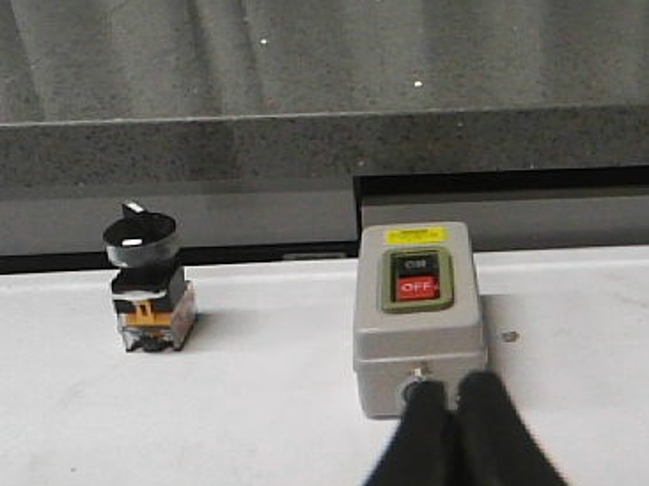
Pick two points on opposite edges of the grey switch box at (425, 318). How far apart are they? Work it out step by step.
True size: about 5.6 cm
Opposite edges: (354, 322), (482, 315)
Apparent size = sqrt((482 - 354)^2 + (322 - 315)^2) = 128 px
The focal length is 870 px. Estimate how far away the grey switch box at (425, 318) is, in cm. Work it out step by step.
Distance = focal length * true size / apparent size = 870 * 5.6 / 128 = 38.1 cm
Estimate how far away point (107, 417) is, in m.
0.406
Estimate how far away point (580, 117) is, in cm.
49.6
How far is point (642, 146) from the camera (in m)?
0.505
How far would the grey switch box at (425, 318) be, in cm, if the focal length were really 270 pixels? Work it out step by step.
Distance = focal length * true size / apparent size = 270 * 5.6 / 128 = 11.8 cm
